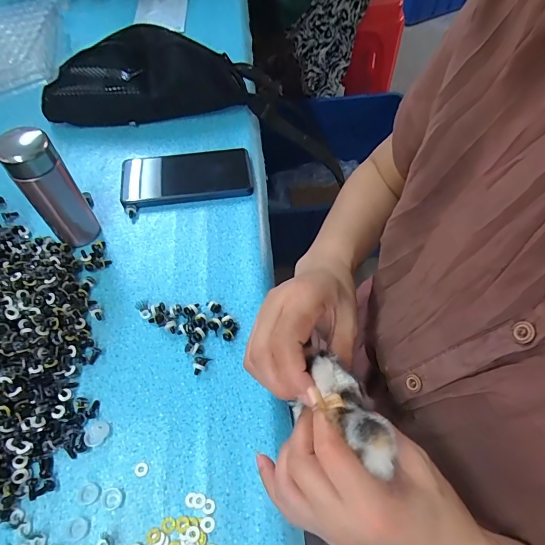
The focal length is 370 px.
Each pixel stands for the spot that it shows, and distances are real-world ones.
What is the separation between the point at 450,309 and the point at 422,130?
158 mm

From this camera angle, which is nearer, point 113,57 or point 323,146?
point 113,57

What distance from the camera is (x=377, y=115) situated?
1.461m

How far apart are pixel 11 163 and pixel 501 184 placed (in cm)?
39.4

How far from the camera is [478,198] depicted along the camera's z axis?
261 mm

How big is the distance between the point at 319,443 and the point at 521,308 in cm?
14.4

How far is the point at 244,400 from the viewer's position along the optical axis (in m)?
0.342

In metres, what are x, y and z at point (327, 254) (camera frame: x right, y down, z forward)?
(0.048, -0.013, 0.334)

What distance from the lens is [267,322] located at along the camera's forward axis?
246mm

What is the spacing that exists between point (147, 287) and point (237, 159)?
21.6cm

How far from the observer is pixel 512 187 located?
0.236 m

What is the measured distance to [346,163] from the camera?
1.518m

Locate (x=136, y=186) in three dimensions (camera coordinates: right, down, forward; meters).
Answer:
(-0.182, -0.111, 0.503)

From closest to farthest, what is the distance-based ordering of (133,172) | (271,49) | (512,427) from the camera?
1. (512,427)
2. (133,172)
3. (271,49)

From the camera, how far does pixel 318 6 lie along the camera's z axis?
1.252 metres

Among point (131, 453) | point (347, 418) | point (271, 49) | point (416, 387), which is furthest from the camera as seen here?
point (271, 49)

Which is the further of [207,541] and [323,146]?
[323,146]

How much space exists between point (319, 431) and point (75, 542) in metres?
0.239

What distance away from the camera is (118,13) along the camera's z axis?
799 millimetres

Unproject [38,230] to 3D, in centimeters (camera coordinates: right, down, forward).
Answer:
(-28.5, -4.8, 44.8)

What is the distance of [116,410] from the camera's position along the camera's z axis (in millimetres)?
334

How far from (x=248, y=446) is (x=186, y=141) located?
42.3cm

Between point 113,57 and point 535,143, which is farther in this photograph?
point 113,57
